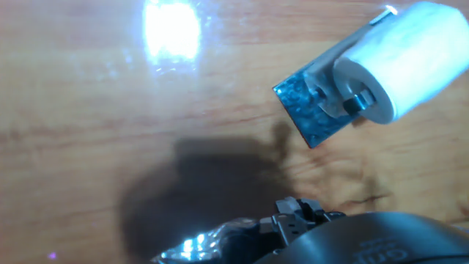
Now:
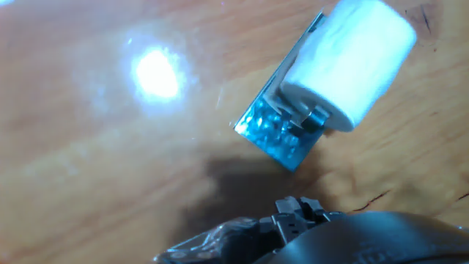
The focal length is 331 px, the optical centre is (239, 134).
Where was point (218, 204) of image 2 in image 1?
[234, 153]
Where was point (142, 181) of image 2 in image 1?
[173, 108]
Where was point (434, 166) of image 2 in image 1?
[437, 186]
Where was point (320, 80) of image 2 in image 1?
[379, 66]
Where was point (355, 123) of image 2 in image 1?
[395, 117]
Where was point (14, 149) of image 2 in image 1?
[65, 36]
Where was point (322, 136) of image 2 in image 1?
[350, 124]
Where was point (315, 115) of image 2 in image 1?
[359, 99]
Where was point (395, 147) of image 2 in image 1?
[409, 157]
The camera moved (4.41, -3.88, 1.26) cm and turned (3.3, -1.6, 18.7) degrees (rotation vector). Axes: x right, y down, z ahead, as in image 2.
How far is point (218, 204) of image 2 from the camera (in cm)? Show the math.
In image 1: (234, 153)
Lens distortion: small
Without the rotation = (234, 153) rotated by (-3.3, 1.6, -18.7) degrees = (253, 171)
Disparity in x = 253 - 218 = 35 px
Pixels from centre = 253 - 239 = 14 px
Depth = (focal length * move right - pixels from centre * move ahead) / disparity = (331 * 4.41 - 14 * 1.26) / 35 = (1459.71 - 17.64) / 35 = 1442.07 / 35 = 41.2 cm
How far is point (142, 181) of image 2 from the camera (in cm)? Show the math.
In image 1: (173, 108)
Lens distortion: small
Without the rotation = (173, 108) rotated by (-3.3, 1.6, -18.7) degrees = (181, 148)
Disparity in x = 181 - 142 = 39 px
Pixels from centre = 181 - 239 = -58 px
Depth = (focal length * move right - pixels from centre * move ahead) / disparity = (331 * 4.41 - (-58) * 1.26) / 39 = (1459.71 - (-73.08)) / 39 = 1532.79 / 39 = 39.3 cm
